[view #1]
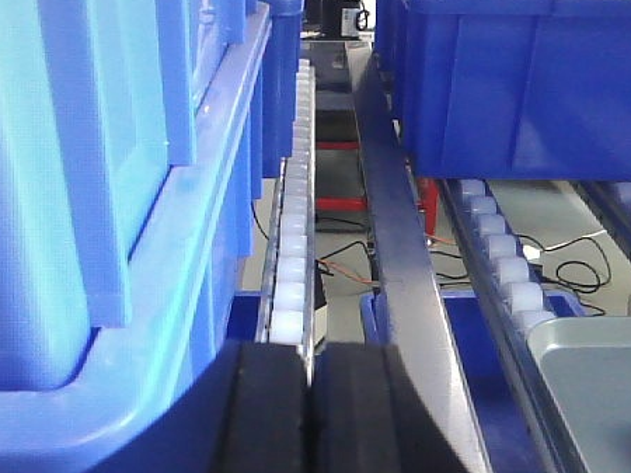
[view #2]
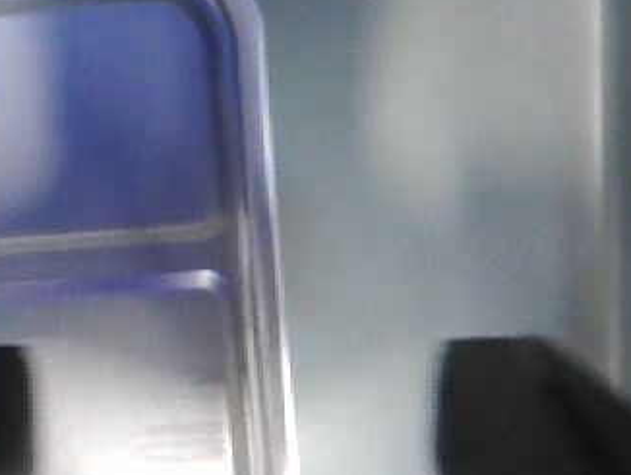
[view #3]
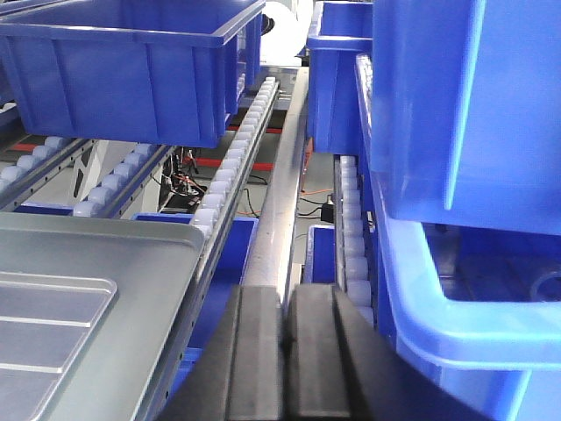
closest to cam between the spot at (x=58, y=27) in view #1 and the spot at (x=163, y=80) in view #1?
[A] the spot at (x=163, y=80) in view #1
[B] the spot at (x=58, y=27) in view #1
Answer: B
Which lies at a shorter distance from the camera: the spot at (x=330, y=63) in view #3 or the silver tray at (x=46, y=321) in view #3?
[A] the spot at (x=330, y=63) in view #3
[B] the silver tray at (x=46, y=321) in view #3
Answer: B
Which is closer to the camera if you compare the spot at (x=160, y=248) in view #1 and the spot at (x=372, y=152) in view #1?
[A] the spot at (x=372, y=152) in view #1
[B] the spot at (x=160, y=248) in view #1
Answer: B
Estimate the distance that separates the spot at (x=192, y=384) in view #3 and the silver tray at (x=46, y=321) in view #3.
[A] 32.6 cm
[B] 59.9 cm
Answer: A
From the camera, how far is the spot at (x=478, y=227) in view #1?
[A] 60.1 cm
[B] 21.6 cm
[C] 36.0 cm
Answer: A
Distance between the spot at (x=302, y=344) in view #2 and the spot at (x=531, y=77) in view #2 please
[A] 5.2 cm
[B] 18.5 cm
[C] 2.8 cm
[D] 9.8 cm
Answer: A
